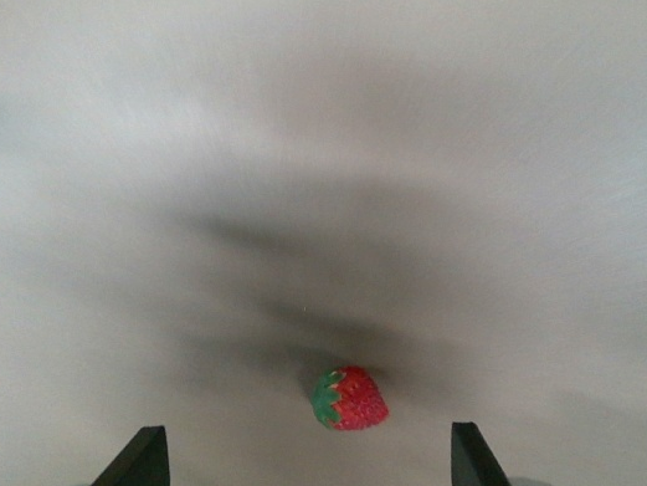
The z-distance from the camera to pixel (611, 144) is 0.20 m.
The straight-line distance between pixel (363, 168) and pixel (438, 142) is 0.04 m.
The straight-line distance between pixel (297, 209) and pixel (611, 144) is 0.15 m.
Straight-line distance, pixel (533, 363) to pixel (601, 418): 0.04 m.
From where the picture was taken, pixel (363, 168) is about 0.23 m away.
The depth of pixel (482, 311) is 0.22 m.
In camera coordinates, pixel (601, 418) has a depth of 0.21 m.
